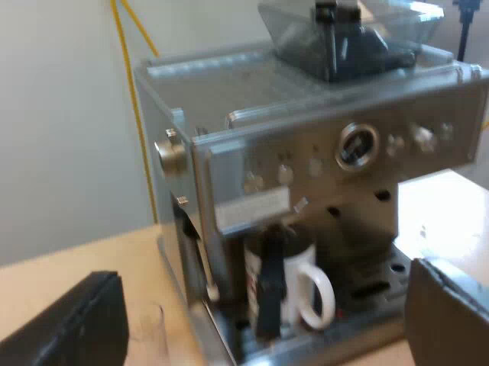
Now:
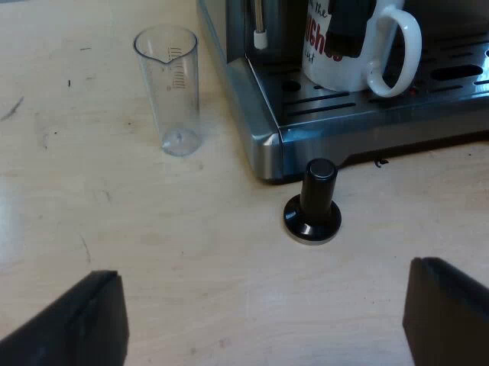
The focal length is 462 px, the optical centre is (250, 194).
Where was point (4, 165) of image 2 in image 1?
out of view
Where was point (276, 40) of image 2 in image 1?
[227, 288]
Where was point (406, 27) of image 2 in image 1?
[318, 281]
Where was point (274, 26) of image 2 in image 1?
[224, 280]
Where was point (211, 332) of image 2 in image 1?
out of view
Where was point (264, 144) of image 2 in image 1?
out of view
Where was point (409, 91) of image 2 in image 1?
[336, 315]
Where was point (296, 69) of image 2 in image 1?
[245, 307]
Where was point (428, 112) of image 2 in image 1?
[354, 331]
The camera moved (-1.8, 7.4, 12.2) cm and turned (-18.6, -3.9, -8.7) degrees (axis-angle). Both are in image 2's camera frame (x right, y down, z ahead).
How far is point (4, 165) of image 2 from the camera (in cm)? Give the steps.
In image 1: out of view, so can't triangulate
Depth by eye ≈ 43.9 cm
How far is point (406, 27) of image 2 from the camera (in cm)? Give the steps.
In image 1: (318, 281)
Lens distortion: small
With the camera's turn undone = (318, 281) rotated by (18.6, 3.9, 8.7) degrees = (347, 142)
Shift in y = 142 - 27 = 115 px
Pixels from centre = 142 - 194 = -52 px
Depth = (focal length * move down - pixels from centre * move ahead) / shift = (462 * 7.4 - (-52) * 12.2) / 115 = (3418.8 - (-634.4)) / 115 = 4053.2 / 115 = 35.2 cm
